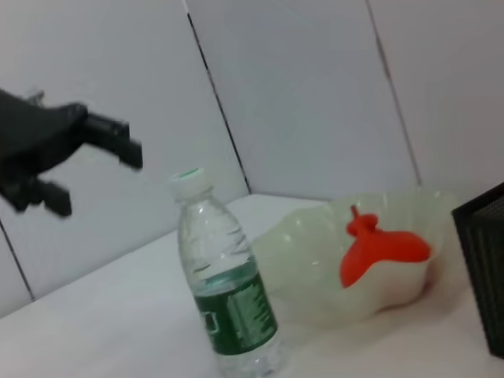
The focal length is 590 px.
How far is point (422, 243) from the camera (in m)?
0.531
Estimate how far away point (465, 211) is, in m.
0.406
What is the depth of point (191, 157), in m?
1.017
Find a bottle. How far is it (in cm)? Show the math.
Location: (225, 286)
Edges: (189, 286), (256, 263)
Apparent span = √((256 − 189)² + (286 − 263)²) = 71 px
Physical span ≈ 5.9 cm
Distance = focal length × physical span / apparent span = 590 × 5.9 / 71 = 49.0 cm
